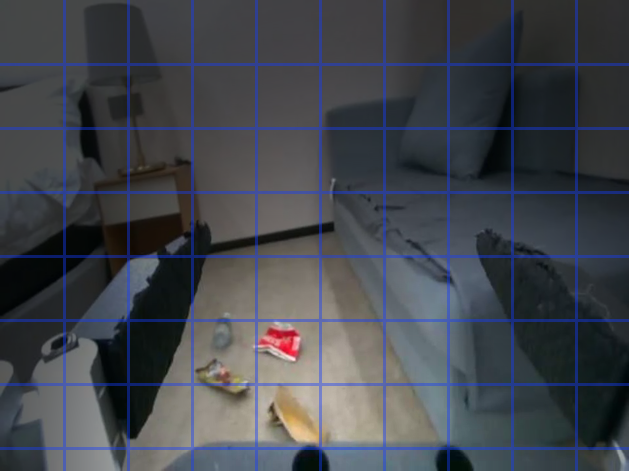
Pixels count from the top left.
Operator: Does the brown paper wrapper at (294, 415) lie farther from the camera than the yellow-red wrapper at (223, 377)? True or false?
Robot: false
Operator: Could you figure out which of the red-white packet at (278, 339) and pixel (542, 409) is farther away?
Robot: Between the red-white packet at (278, 339) and pixel (542, 409), the greater distance from the camera belongs to the red-white packet at (278, 339).
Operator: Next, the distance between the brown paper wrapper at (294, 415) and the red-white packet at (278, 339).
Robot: The distance from the brown paper wrapper at (294, 415) to the red-white packet at (278, 339) is 12.4 in.
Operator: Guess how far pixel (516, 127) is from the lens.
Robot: From where the picture was taken, pixel (516, 127) is about 49.0 in away.
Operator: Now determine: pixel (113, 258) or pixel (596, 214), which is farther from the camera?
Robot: Of pixel (113, 258) and pixel (596, 214), the one farther from the camera is pixel (113, 258).
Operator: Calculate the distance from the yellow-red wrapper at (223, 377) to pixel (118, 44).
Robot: As the crow flies, the yellow-red wrapper at (223, 377) to pixel (118, 44) is 50.0 in.
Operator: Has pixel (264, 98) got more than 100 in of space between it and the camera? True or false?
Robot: false
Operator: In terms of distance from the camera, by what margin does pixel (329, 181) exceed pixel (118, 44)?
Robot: Relative to the camera, pixel (329, 181) is deeper than pixel (118, 44) by 22.0 in.
